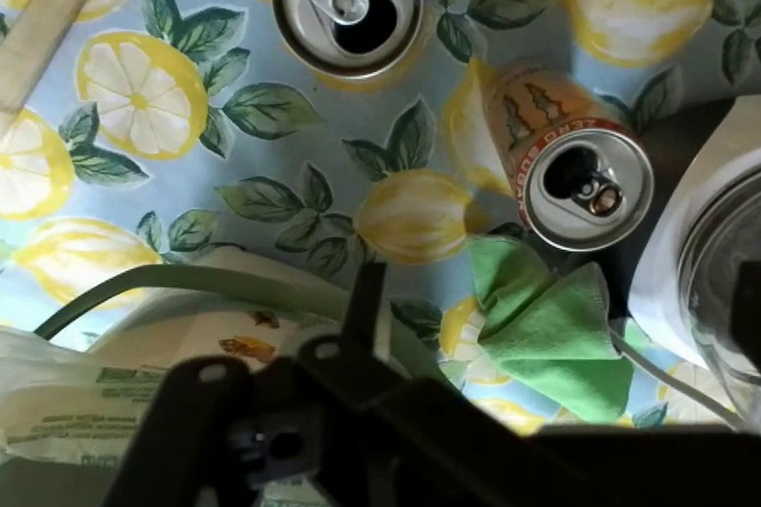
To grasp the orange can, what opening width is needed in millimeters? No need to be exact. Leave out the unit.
53
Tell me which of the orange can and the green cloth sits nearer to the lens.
orange can
